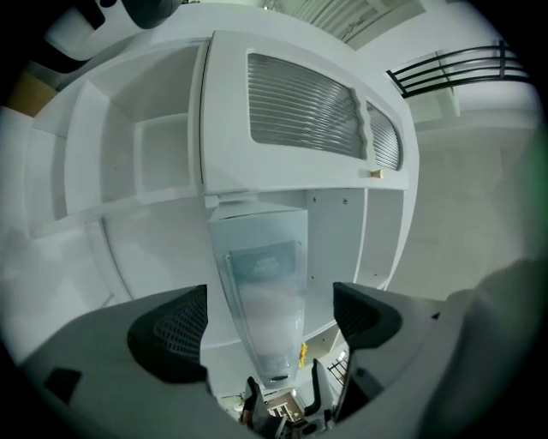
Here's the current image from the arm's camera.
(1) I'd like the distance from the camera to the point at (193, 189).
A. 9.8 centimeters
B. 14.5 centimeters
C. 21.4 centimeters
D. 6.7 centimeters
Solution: B.
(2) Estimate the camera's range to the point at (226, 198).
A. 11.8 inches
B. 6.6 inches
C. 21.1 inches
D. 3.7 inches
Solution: B.
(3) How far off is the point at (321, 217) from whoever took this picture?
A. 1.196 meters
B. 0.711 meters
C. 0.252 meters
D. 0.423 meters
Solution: D.
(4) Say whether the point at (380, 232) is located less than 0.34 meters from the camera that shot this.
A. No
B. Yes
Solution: A.
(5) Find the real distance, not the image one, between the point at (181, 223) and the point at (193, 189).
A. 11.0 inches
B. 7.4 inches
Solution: A.
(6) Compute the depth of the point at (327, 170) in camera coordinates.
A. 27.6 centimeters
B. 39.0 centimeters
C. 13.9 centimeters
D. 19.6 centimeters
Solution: D.
